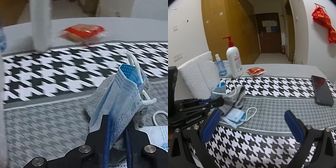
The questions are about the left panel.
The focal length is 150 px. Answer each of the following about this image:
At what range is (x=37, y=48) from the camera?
270 millimetres

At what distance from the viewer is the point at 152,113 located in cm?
18.5

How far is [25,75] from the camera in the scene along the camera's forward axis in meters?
0.233

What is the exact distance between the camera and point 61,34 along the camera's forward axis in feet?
1.087

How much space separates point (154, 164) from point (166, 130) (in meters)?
0.117

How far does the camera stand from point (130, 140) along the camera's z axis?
3.29 inches

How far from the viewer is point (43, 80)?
0.738ft

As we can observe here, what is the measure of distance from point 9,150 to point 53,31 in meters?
0.275

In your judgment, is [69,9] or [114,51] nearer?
[114,51]

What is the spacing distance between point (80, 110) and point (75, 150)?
0.107 m

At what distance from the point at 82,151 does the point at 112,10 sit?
68.58 inches

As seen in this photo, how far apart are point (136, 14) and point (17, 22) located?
1.999 meters

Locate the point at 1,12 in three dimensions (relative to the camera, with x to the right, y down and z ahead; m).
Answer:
(-0.988, -0.771, 1.425)

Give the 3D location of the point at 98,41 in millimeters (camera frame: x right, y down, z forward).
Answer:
(29, -88, 313)

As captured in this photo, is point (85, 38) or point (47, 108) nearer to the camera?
point (47, 108)

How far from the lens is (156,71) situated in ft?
0.824

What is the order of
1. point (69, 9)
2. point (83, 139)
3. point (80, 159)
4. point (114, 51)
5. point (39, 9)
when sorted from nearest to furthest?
point (80, 159)
point (83, 139)
point (39, 9)
point (114, 51)
point (69, 9)

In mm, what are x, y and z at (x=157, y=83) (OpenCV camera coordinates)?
(118, 0, 228)

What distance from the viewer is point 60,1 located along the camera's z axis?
129.69 inches

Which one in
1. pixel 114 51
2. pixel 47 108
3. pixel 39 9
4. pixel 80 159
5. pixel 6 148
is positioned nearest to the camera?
pixel 80 159

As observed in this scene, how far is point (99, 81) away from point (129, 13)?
1258 mm

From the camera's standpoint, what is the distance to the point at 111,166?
13.5cm

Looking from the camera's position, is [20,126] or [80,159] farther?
[20,126]
